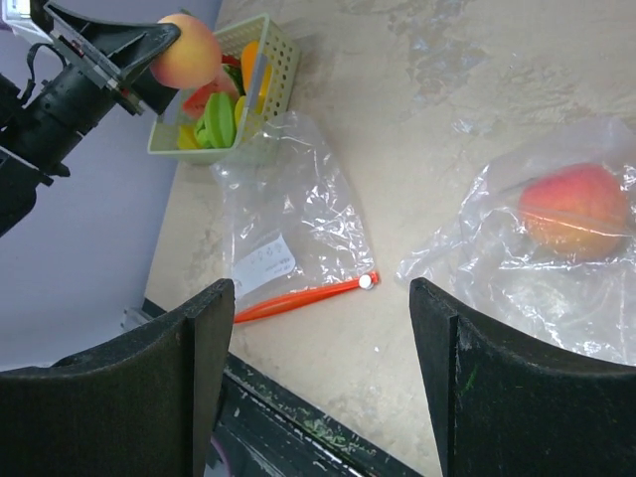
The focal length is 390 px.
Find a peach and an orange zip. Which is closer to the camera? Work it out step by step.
Peach: at (574, 209), depth: about 32.4 cm
Orange zip: at (294, 300), depth: about 51.1 cm
Depths: 32.4 < 51.1
Closer to the camera: peach
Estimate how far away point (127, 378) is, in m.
0.069
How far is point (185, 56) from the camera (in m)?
0.421
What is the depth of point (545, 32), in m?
0.376
